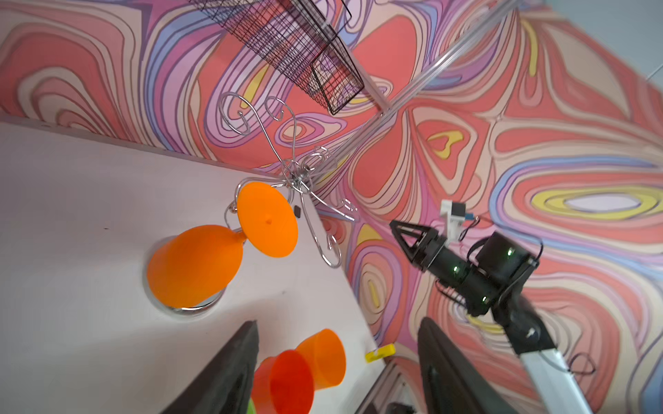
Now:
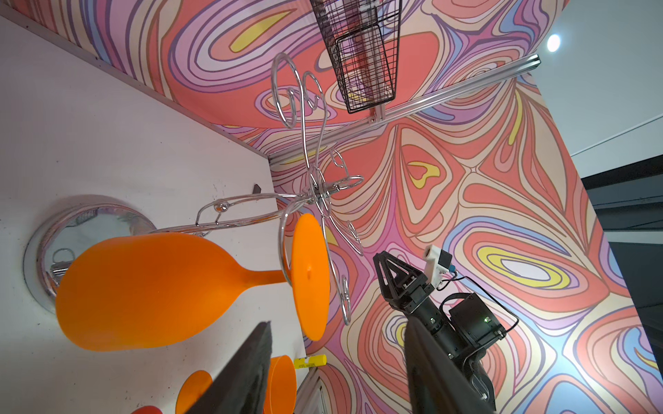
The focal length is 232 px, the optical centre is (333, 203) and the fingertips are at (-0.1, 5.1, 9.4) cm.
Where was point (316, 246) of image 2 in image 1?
[273, 200]
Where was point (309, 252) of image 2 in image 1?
[266, 205]
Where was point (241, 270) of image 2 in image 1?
[231, 234]
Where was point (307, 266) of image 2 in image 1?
[266, 215]
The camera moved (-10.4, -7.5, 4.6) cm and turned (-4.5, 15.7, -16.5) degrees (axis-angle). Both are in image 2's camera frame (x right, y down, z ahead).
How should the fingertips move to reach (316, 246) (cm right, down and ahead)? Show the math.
In image 1: (273, 200)
Lens distortion: small
With the camera's turn undone = (273, 200) rotated by (4.5, -15.7, 16.5) degrees = (205, 151)
Parallax in x = 205 - 316 = -111 px
Pixels from centre = 205 - 333 = -128 px
Depth = (focal length × move right - pixels from centre × move ahead) / parallax = (232 × (-10.4) - (-128) × 4.6) / (-111) = (-2412.8 - (-588.8)) / (-111) = -1824 / (-111) = 16.4 cm
Right of the camera ≈ -1.3 cm
Down from the camera ≈ 2.8 cm
From the fingertips = (right, down, depth) - fingertips = (-1.3, 2.8, 16.4) - (-0.1, 5.1, 9.4) = (-1.2, -2.3, 7.0) cm
Between the fingers? no
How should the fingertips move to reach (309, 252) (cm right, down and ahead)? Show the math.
In image 1: (266, 205)
Lens distortion: small
With the camera's turn undone = (266, 205) rotated by (4.5, -15.7, 16.5) degrees = (195, 154)
Parallax in x = 195 - 309 = -114 px
Pixels from centre = 195 - 333 = -138 px
Depth = (focal length × move right - pixels from centre × move ahead) / parallax = (232 × (-10.4) - (-138) × 4.6) / (-114) = (-2412.8 - (-634.8)) / (-114) = -1778 / (-114) = 15.6 cm
Right of the camera ≈ -1.6 cm
Down from the camera ≈ 3.1 cm
From the fingertips = (right, down, depth) - fingertips = (-1.6, 3.1, 15.6) - (-0.1, 5.1, 9.4) = (-1.5, -2.0, 6.2) cm
Between the fingers? no
